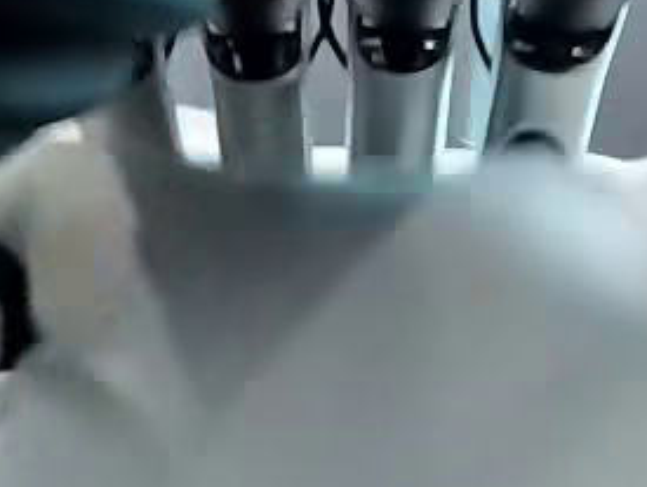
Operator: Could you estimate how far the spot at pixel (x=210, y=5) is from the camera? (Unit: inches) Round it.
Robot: 3 inches.
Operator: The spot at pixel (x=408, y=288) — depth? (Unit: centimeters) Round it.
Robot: 10 centimeters.
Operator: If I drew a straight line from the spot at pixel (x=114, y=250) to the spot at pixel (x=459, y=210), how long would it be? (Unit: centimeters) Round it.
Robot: 6 centimeters.
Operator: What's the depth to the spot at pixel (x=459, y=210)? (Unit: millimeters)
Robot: 104 millimeters.
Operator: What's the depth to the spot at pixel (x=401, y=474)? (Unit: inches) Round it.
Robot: 4 inches.
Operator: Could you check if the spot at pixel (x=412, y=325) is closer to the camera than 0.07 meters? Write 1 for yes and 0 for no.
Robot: 0
